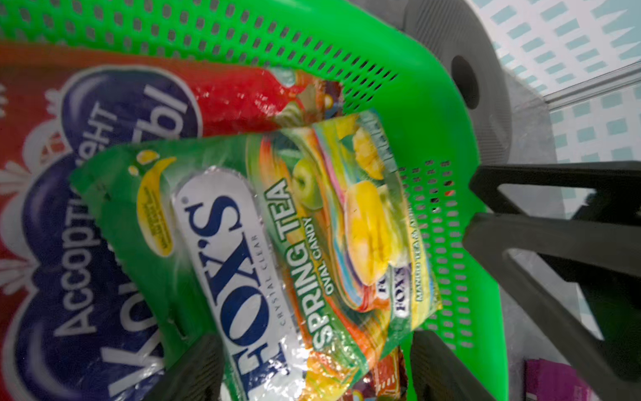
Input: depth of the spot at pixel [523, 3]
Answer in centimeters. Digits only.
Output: 43.6
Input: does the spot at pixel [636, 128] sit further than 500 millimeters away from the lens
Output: Yes
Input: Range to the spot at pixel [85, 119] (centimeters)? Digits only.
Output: 10.0
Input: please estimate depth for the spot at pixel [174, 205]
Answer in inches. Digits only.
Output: 4.2
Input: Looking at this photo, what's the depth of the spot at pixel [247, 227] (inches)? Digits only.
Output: 4.7
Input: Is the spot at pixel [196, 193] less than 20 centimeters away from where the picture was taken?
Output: Yes
